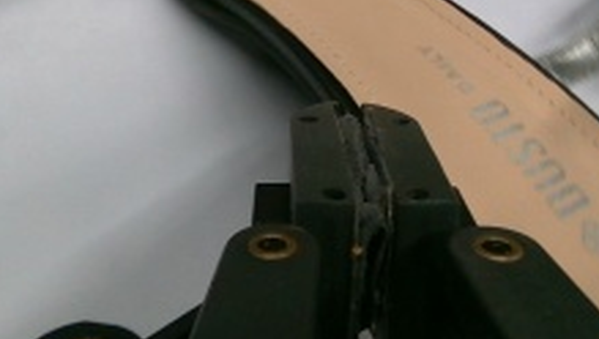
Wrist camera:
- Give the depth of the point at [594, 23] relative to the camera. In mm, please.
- Around 206 mm
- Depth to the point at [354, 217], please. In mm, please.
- Around 81 mm
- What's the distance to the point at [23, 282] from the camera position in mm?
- Around 127 mm
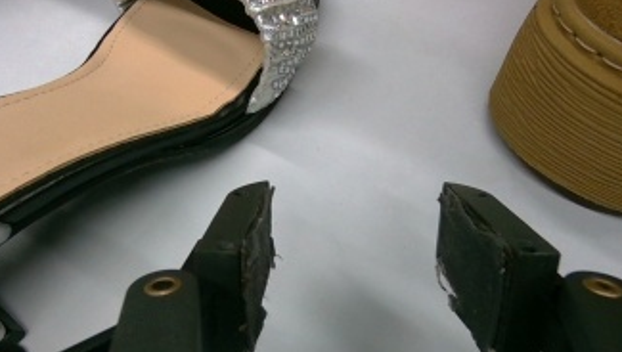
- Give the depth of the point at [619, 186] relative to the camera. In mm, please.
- Around 127 mm
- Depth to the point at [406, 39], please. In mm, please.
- Around 195 mm
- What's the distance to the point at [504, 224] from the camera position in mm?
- Around 75 mm
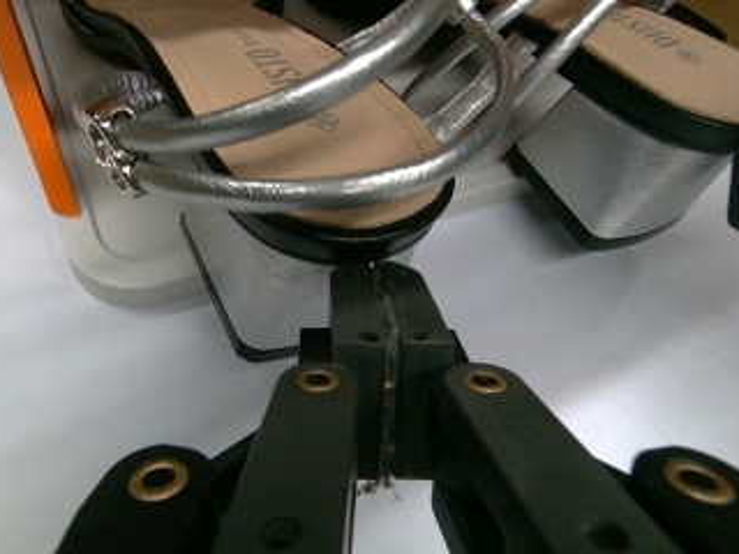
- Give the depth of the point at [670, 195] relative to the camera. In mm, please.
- Around 159 mm
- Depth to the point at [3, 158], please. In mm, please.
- Around 154 mm
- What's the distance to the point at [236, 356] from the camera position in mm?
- Around 143 mm
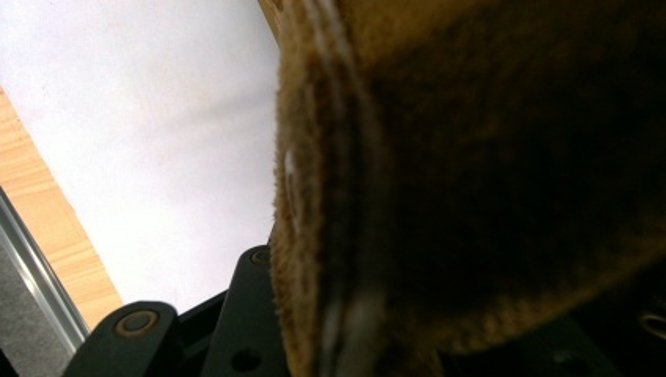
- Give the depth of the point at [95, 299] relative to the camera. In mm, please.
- Around 214 mm
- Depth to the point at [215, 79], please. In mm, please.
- Around 161 mm
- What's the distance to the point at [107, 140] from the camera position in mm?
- Around 169 mm
